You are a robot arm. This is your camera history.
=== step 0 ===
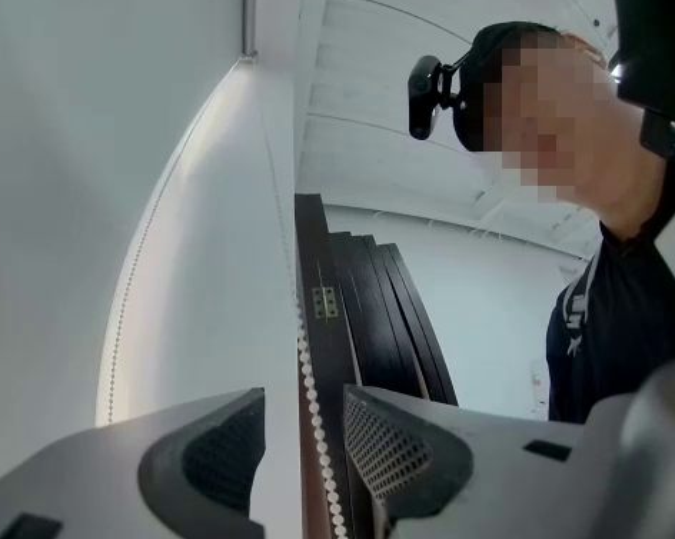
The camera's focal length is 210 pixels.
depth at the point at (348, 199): 1.78 m
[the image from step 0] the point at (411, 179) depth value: 1.73 m
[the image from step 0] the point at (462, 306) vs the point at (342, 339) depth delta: 1.44 m
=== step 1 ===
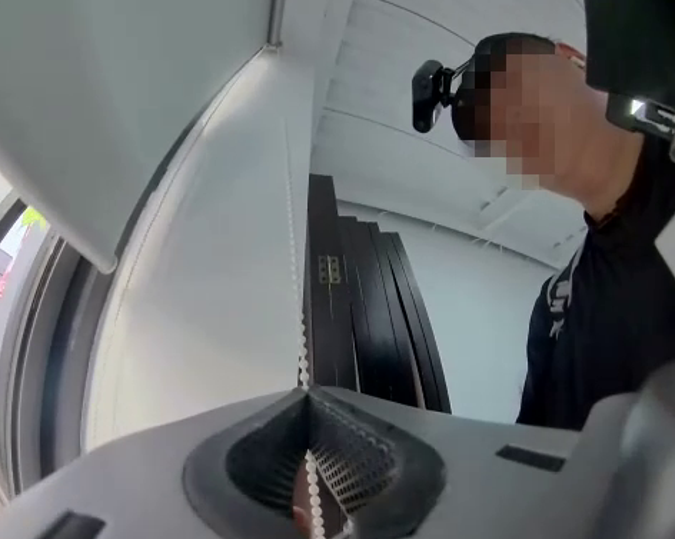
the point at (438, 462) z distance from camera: 0.05 m
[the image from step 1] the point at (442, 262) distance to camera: 1.98 m
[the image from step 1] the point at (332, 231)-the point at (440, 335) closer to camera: the point at (332, 231)
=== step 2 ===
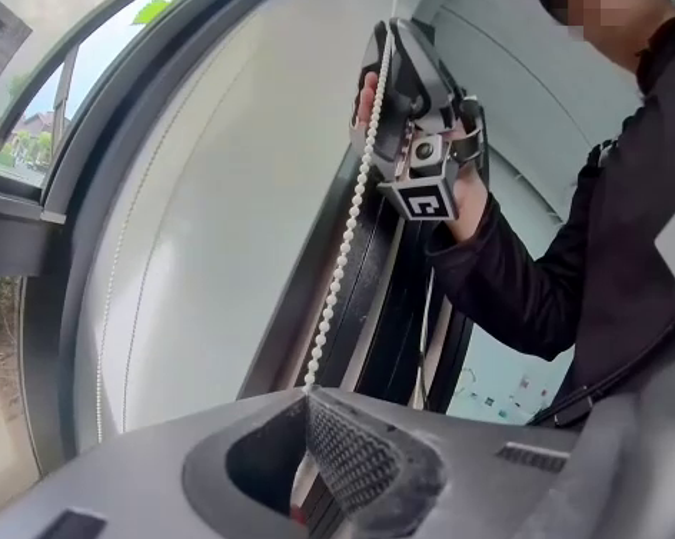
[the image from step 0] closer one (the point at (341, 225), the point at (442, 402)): the point at (442, 402)
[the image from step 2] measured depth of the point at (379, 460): 0.06 m
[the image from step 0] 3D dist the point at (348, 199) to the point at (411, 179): 0.55 m
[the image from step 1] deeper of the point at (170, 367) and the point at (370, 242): the point at (370, 242)
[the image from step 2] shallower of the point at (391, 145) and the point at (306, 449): the point at (306, 449)
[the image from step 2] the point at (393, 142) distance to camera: 0.19 m
